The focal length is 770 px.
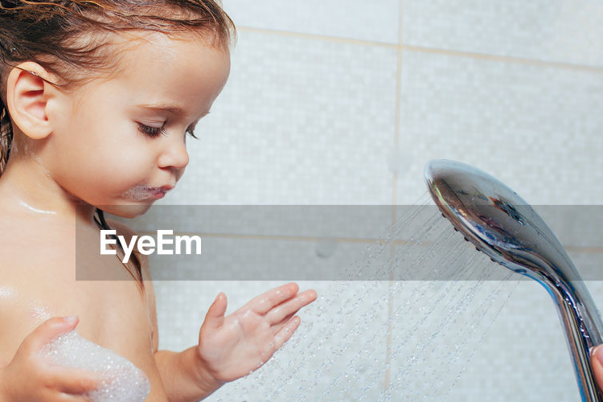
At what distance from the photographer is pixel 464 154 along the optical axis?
1.22 metres

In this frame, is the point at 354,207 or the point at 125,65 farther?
the point at 354,207

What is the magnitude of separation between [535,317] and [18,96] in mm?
901

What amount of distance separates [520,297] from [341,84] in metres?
0.46

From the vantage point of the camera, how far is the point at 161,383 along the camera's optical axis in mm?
803

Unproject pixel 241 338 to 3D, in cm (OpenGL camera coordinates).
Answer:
(-7, -15, -85)

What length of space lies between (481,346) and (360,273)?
0.24 m

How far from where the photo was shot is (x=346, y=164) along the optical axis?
115cm

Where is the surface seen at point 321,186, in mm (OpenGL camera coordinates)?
(28, 21, -1133)

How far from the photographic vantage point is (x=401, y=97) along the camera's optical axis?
3.90 ft

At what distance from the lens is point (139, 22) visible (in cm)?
71

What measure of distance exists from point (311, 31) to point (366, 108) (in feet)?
0.45

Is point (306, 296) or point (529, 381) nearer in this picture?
point (306, 296)

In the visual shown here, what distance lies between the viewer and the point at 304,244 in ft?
3.68

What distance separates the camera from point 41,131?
0.73 m

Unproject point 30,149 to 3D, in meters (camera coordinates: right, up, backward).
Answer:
(-0.27, 0.05, -0.76)

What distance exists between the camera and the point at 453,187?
628 mm

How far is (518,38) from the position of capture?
1.27 meters

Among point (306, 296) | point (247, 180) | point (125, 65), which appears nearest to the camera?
point (125, 65)

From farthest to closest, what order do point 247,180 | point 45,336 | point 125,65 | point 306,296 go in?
point 247,180 → point 306,296 → point 125,65 → point 45,336

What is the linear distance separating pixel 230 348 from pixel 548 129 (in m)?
0.71

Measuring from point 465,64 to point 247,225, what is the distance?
433mm

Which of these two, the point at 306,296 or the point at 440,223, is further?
the point at 440,223
